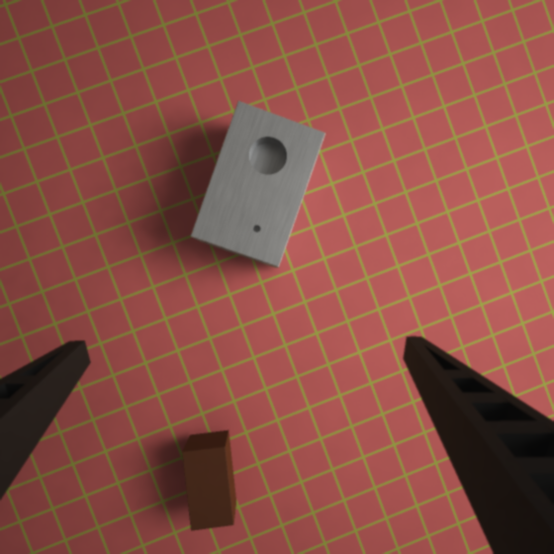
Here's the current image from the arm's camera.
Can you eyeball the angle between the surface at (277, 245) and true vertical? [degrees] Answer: 90
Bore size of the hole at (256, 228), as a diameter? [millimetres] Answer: 4
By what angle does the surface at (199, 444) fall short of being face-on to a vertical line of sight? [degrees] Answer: 89
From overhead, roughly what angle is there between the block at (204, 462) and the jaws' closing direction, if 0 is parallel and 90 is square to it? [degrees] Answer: 85
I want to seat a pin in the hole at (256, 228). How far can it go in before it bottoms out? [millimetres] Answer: 5
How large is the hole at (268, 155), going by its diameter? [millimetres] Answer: 22
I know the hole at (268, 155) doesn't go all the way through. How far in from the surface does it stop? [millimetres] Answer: 10
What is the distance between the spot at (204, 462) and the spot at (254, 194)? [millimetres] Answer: 169
